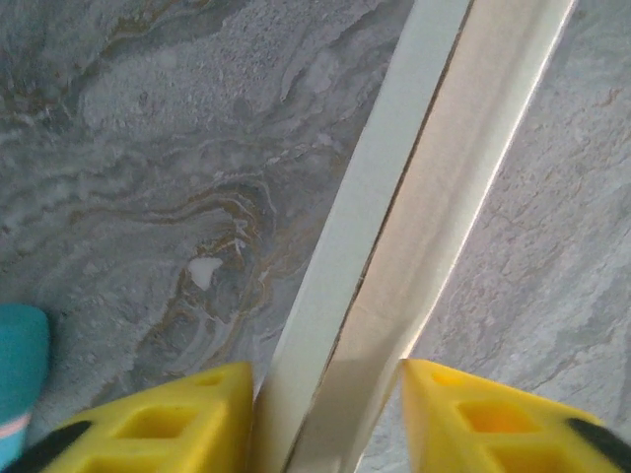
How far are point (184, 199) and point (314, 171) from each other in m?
0.079

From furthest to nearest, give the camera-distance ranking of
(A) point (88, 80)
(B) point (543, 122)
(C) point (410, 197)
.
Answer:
(A) point (88, 80) → (B) point (543, 122) → (C) point (410, 197)

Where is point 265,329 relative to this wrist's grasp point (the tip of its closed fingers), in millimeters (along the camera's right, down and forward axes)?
(-33, 19, 135)

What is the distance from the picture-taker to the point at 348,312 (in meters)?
0.079

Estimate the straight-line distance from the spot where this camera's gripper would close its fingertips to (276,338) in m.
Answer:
0.139

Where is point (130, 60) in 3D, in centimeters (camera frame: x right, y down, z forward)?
(-11.4, -10.6, 23.0)

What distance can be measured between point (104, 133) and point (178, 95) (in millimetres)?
54

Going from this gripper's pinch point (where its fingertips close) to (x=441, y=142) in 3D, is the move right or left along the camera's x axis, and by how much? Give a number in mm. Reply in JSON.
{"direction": "right", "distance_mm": 23}

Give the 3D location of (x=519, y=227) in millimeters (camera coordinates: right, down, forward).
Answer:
(106, -5, 205)

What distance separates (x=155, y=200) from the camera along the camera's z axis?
0.764ft

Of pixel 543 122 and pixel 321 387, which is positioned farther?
pixel 543 122

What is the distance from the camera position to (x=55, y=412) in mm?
250

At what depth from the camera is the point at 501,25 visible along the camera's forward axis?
0.075 m

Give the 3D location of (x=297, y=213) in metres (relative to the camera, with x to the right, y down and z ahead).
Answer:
(-0.013, -0.014, 0.221)

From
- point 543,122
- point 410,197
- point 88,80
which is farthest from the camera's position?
point 88,80

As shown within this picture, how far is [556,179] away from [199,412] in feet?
0.679

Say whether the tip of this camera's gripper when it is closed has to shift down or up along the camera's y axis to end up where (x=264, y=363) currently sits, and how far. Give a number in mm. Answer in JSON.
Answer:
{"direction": "down", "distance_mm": 40}

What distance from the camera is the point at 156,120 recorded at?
9.06 inches

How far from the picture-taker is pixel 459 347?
21.3 centimetres

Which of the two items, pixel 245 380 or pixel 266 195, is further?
pixel 266 195

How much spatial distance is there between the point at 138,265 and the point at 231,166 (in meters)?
0.085

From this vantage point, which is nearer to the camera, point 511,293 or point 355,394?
point 355,394

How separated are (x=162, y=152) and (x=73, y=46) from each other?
0.087 m

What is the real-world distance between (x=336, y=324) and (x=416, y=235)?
0.97 inches

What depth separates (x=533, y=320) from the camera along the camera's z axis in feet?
0.678

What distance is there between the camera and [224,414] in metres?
0.069

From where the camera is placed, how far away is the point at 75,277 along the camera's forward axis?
24.3 centimetres
